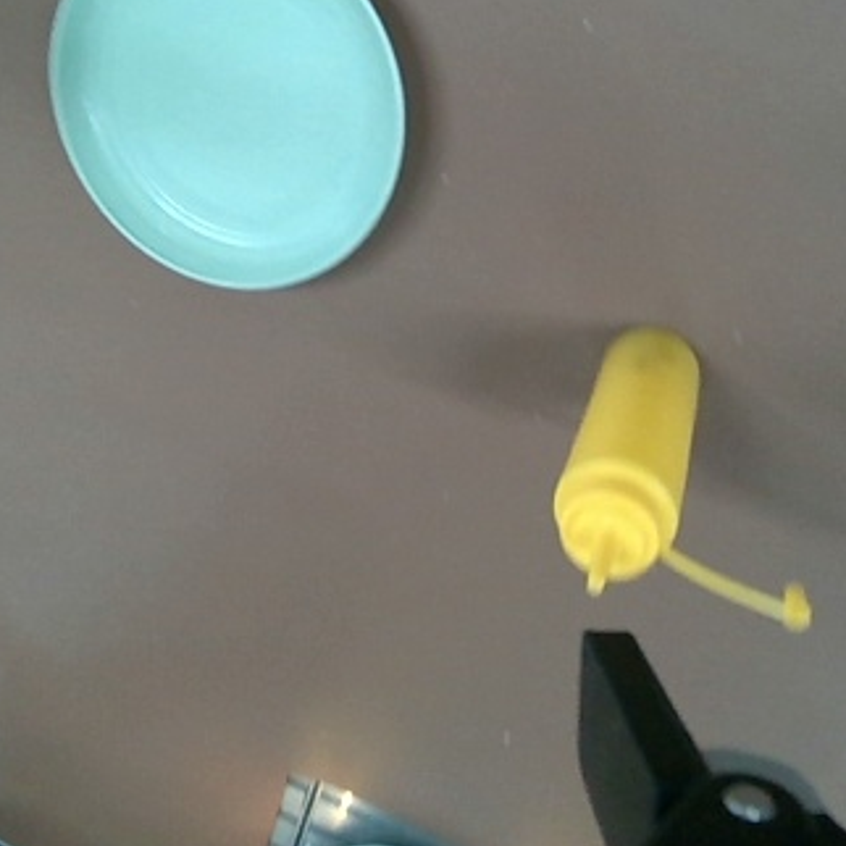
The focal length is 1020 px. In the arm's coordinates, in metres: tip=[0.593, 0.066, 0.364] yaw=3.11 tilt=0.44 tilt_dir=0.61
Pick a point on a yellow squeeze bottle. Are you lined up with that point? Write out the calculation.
Yellow squeeze bottle: at (629, 463)
Going straight down, the gripper lands at: (600, 143)
Offset right in the image: about 0.038 m
Offset up in the image: about -0.080 m
Image right, in the arm's axes = (cos(yaw), sin(yaw)) = (cos(3.11), sin(3.11)) = (-1.000, 0.032)
Image up, in the arm's axes = (-sin(yaw), cos(yaw)) = (-0.032, -1.000)
Move = offset right * image right + offset up * image up = 0.038 * (-1.000, 0.032) + (-0.080) * (-0.032, -1.000) = (-0.035, 0.081) m
Target = tip + move = (0.593, 0.066) + (-0.035, 0.081) = (0.558, 0.147) m
Distance to move = sqrt((-0.035)^2 + 0.081^2) = 0.088 m
Lined up (within 0.02 m)? 0.088 >= 0.02, so no
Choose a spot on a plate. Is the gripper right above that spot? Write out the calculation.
Plate: at (227, 93)
Going straight down, the gripper lands at: (600, 143)
Offset right in the image: about -0.192 m
Offset up in the image: about 0.014 m
Image right, in the arm's axes = (cos(yaw), sin(yaw)) = (cos(3.11), sin(3.11)) = (-1.000, 0.032)
Image up, in the arm's axes = (-sin(yaw), cos(yaw)) = (-0.032, -1.000)
Move = offset right * image right + offset up * image up = -0.192 * (-1.000, 0.032) + 0.014 * (-0.032, -1.000) = (0.192, -0.020) m
Target = tip + move = (0.593, 0.066) + (0.192, -0.020) = (0.785, 0.046) m
Distance to move = sqrt(0.192^2 + (-0.020)^2) = 0.193 m
Lined up (within 0.02 m)? 0.193 >= 0.02, so no
